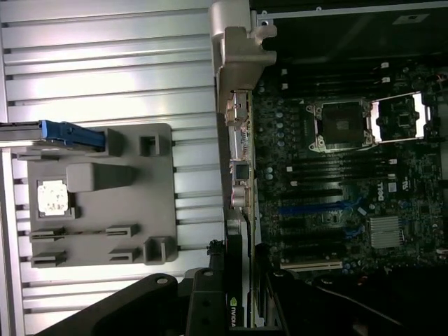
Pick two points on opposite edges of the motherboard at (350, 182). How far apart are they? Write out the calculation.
Actual span ≈ 29.6 cm
Opposite edges: (346, 69), (354, 272)
Span in pixels = sqrt((354 - 346)^2 + (272 - 69)^2) = 203 px
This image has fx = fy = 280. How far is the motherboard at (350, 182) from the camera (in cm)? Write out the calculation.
Distance = focal length * actual span / span in pixels = 280 * 29.6 / 203 = 40.8 cm
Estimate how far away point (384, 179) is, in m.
0.396
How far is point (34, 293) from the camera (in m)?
0.421
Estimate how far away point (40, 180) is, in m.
0.400
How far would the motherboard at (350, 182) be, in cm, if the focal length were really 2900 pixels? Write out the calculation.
Distance = focal length * actual span / span in pixels = 2900 * 29.6 / 203 = 422.9 cm
